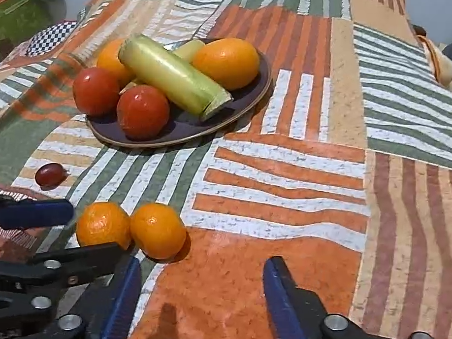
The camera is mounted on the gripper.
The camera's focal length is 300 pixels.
Q1. To be horizontally centred in the wrist-camera photo, does the small orange at (158, 227) need to move right or left?
A1. right

Q2. If someone slid the small orange at (158, 227) over to the dark purple plate at (182, 127), would it travel up or down in the frame?
A2. up

Q3. Is the small orange at (158, 227) too wide to fit in the gripper, which opens to 2 cm?
A3. Yep

Q4. If the small orange at (158, 227) were pushed to the dark purple plate at (182, 127), would it move closer to the viewer or farther from the viewer?
A4. farther

